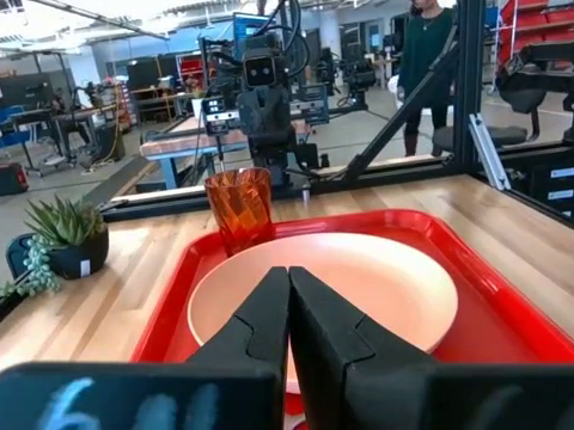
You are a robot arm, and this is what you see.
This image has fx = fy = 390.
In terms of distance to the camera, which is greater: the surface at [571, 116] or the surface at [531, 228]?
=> the surface at [571, 116]
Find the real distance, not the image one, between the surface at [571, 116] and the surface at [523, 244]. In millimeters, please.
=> approx. 447 millimetres
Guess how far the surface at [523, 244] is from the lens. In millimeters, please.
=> approx. 506 millimetres
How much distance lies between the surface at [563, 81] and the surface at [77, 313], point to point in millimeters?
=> approx. 936 millimetres
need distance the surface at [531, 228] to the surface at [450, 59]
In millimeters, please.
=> approx. 329 millimetres
